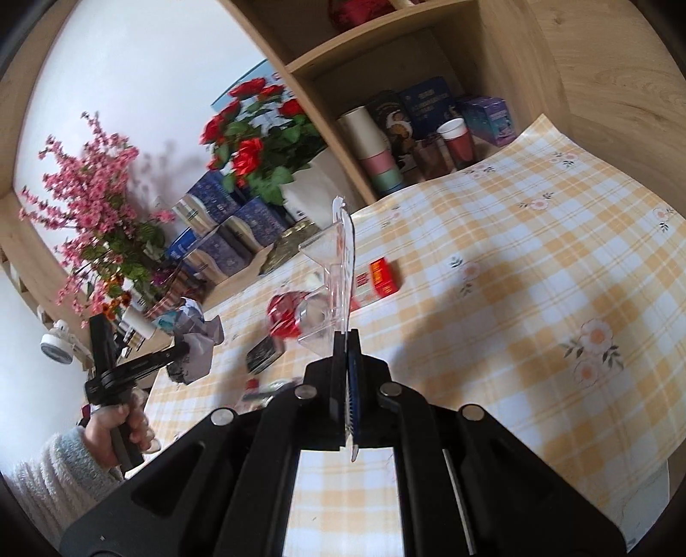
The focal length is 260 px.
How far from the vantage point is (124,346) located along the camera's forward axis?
50.48 inches

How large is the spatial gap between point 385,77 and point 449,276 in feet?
2.15

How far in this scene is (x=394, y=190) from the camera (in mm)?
560

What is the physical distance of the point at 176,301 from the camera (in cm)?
79.6

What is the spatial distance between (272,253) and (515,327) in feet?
2.27

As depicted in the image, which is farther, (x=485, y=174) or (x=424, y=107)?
(x=424, y=107)

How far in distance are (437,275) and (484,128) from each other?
481mm

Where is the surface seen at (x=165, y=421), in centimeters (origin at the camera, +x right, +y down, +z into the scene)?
(-40.3, 33.3, 42.6)

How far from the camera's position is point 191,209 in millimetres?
754

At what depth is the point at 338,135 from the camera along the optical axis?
18.28 inches

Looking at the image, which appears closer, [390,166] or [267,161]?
[267,161]

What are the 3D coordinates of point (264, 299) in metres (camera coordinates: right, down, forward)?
(-0.170, 0.054, 0.547)

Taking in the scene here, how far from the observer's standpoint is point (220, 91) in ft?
2.15

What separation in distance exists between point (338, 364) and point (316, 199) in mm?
507

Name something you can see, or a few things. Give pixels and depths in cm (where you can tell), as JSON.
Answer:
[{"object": "clear plastic blister pack", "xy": [339, 257]}, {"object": "dark flat packet", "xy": [264, 354], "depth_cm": 38.6}, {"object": "small red box", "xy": [383, 277], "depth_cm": 35.4}]

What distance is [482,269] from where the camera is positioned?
0.968ft

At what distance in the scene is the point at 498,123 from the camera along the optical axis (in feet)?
1.56

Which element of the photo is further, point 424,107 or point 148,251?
point 148,251
